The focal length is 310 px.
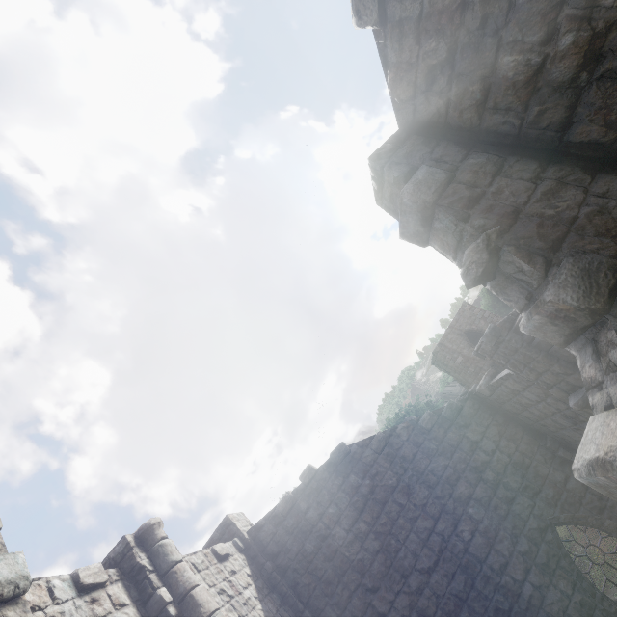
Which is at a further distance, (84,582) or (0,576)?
(84,582)

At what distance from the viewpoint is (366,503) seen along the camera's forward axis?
400 inches

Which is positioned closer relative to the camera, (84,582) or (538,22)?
(538,22)

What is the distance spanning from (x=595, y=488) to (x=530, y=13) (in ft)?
14.8

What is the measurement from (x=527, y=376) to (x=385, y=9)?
25.1ft

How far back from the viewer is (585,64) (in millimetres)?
3090

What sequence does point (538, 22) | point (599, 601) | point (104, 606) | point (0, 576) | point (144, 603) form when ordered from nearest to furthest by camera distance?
point (538, 22) → point (0, 576) → point (104, 606) → point (144, 603) → point (599, 601)

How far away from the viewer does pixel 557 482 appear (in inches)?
367

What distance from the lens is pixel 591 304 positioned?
9.13 feet

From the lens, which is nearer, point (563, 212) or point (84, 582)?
point (563, 212)

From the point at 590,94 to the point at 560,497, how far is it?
1079 centimetres

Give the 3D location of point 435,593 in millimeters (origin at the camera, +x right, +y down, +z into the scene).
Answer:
(3573, 8030, 8695)

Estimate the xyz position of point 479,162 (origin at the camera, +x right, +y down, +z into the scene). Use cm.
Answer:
(228, -194, 411)

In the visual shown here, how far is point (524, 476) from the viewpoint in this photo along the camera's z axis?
9.57 metres

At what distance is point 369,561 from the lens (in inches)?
370

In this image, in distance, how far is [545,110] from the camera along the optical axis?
3.57 m

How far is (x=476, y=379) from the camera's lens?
28312 millimetres

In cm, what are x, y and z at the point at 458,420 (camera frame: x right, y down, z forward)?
(525, 393, 1080)

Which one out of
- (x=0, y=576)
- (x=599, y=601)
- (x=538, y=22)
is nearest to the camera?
(x=538, y=22)

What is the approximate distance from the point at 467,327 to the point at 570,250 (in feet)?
94.8

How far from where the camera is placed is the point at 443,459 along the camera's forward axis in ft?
33.8

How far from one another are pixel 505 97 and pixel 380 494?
10.8 m

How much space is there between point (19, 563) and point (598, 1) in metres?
8.23
